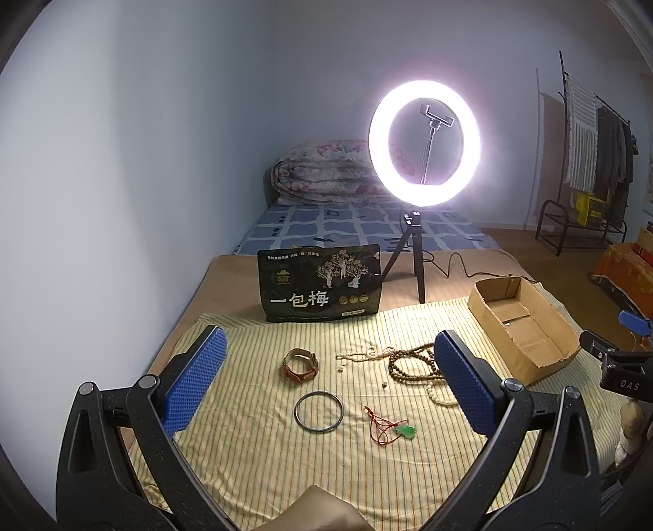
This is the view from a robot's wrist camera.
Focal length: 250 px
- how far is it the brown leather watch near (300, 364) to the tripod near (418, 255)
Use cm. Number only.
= 34.1
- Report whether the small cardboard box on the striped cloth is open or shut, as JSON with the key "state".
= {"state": "open"}
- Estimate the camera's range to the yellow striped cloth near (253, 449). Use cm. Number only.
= 25.7
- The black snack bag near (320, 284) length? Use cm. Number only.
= 24.0
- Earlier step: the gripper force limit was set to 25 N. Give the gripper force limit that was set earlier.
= 25 N
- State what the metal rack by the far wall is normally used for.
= Hanging clothes
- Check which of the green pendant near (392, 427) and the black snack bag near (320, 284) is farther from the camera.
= black snack bag
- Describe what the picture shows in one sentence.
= Two black gripper jaws with blue pads reach over a striped cloth holding jewellery, a black bag and a cardboard box, with a lit ring light and a clothes rack behind.
